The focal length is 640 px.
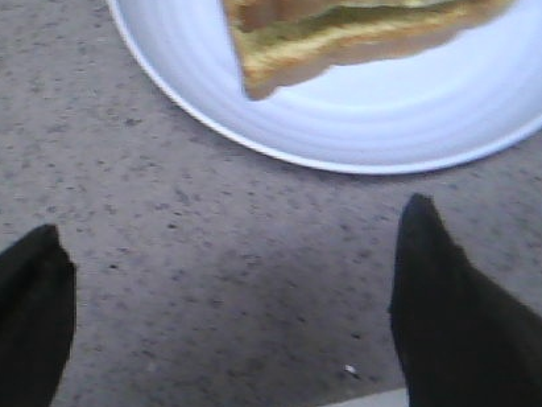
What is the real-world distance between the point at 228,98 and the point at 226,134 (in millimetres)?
38

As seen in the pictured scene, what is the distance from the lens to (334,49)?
26.7 centimetres

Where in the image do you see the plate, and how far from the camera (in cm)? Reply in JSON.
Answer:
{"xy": [456, 109], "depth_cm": 27.3}

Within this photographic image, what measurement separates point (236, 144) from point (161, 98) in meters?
0.04

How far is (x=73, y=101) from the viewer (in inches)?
11.23

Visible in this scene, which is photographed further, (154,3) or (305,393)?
(154,3)

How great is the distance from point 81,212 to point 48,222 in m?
0.01

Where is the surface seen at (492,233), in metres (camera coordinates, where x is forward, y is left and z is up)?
(0.261, -0.087, -0.011)

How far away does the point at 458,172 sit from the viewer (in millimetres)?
270

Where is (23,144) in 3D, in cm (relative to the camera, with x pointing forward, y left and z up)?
(28.0, 10.9, 2.6)

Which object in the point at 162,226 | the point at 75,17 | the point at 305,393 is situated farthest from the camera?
the point at 75,17

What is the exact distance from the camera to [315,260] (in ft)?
0.85

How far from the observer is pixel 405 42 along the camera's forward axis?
0.890 ft

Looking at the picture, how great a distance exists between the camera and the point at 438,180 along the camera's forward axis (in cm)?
26.9

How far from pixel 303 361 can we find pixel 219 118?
9.8cm

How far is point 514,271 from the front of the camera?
25.6 cm

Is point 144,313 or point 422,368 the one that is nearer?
point 422,368

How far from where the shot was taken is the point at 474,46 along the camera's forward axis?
0.28 meters
